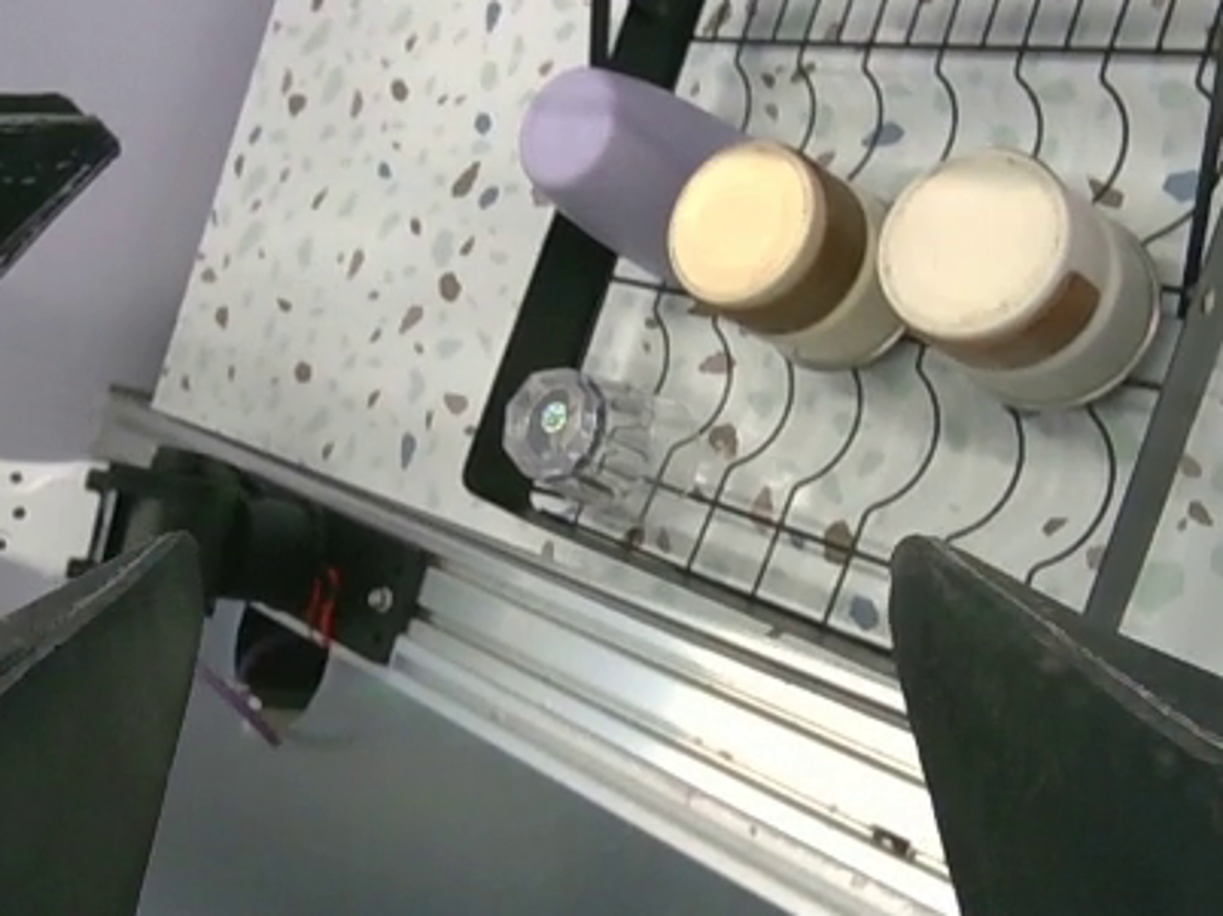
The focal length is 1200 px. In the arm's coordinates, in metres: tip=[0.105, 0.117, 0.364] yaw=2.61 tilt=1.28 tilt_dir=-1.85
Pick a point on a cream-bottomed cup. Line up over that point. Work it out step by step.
Cream-bottomed cup: at (777, 244)
Spot straight below the gripper: (1221, 716)
Gap right in the image ≈ -0.096 m
Gap up in the image ≈ 0.165 m
Image right, in the arm's axes = (cos(yaw), sin(yaw)) = (cos(2.61), sin(2.61)) = (-0.862, 0.507)
Image up, in the arm's axes = (-sin(yaw), cos(yaw)) = (-0.507, -0.862)
Move = gap right × image right + gap up × image up = -0.096 × (-0.862, 0.507) + 0.165 × (-0.507, -0.862) = (-0.001, -0.191) m
Target = tip + move = (0.105, 0.117) + (-0.001, -0.191) = (0.104, -0.074) m
Length of the move = √((-0.001)² + (-0.191)²) = 0.191 m
Lined up before the move (within 0.02 m)? 0.191 ≥ 0.02, so no
